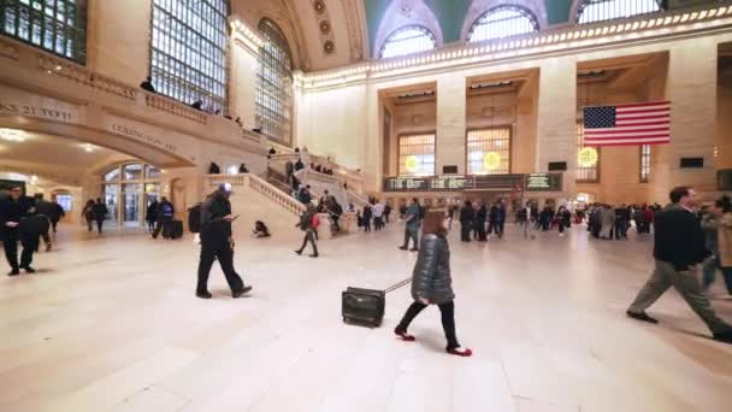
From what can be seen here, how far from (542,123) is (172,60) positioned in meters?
25.1

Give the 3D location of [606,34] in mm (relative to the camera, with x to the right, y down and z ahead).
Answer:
(16854, -12038, 20094)

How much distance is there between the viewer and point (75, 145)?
11930 millimetres

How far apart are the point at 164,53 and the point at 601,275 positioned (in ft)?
71.7

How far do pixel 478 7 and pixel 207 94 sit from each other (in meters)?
22.1

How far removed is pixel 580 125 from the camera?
2570 centimetres

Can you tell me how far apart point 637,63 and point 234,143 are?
94.1 feet

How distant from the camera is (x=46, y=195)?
648 inches

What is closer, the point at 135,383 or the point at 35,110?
the point at 135,383

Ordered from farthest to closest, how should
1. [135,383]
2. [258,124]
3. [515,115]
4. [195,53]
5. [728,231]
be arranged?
[515,115] > [258,124] > [195,53] > [728,231] > [135,383]

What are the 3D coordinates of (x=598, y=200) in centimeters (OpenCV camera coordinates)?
(2067, -48, 2541)

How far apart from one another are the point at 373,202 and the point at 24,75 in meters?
16.7

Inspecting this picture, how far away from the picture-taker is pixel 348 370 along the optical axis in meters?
2.17

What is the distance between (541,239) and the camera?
1139 centimetres

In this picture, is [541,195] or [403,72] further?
[403,72]

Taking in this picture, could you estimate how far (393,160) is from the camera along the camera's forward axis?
32531mm

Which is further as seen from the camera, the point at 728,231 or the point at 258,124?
the point at 258,124

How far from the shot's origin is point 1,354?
7.63ft

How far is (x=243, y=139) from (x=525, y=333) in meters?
15.3

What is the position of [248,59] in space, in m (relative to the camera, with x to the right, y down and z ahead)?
(-8.81, -10.97, 21.48)

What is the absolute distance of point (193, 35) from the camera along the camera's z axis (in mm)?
18141

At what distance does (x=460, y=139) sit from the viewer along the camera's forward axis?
76.8 feet

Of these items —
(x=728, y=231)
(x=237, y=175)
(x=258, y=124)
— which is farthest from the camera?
(x=258, y=124)
